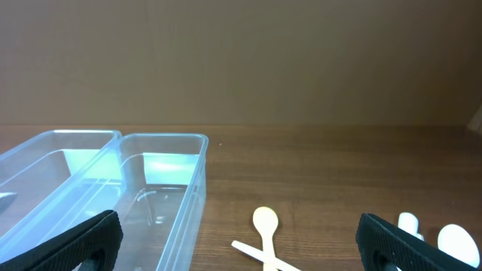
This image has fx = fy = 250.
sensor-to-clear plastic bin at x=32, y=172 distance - 35 centimetres
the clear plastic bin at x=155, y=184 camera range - 40 centimetres
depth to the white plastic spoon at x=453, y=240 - 29 centimetres
